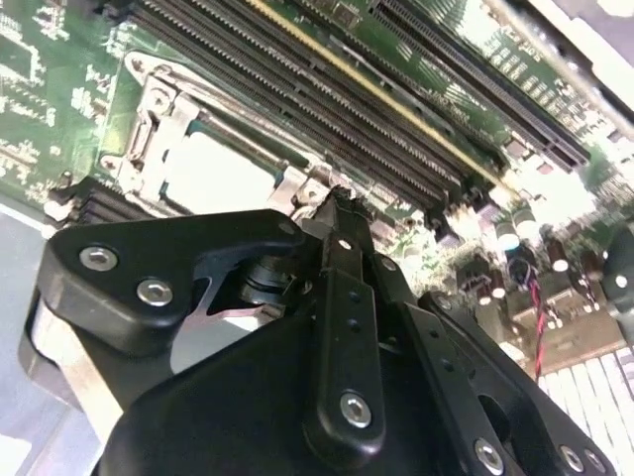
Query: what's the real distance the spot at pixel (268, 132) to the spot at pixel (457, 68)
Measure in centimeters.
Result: About 7.1 cm apart.
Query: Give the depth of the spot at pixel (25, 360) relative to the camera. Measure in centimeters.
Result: Around 7.8 cm.
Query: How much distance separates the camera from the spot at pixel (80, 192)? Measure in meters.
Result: The camera is 0.185 m from the spot at pixel (80, 192).
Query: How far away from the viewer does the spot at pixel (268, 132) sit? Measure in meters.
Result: Its depth is about 0.153 m.
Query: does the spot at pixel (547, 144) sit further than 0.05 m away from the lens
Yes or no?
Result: yes
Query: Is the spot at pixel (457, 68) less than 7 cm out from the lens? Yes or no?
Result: no
